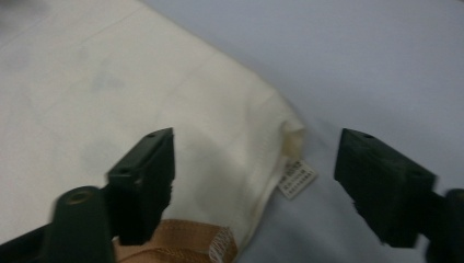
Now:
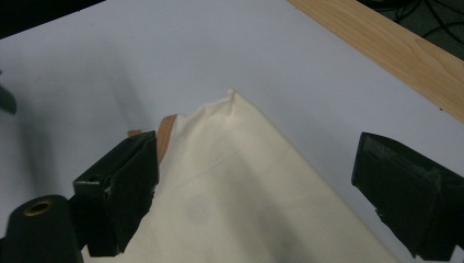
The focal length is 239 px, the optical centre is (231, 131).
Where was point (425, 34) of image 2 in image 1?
out of view
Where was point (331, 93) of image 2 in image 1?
out of view
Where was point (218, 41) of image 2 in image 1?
out of view
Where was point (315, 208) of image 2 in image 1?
[139, 27]
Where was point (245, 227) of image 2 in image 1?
[68, 59]
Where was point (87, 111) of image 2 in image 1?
out of view
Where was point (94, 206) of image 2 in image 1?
on the gripper
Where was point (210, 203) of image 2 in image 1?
[34, 51]
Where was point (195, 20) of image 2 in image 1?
out of view
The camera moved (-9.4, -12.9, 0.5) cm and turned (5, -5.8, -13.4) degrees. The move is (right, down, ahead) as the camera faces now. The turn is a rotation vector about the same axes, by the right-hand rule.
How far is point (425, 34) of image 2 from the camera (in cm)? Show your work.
Same point in image 1: out of view, so can't triangulate
Depth: about 114.7 cm
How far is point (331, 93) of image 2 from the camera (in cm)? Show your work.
Same point in image 1: out of view, so can't triangulate
Depth: about 23.0 cm
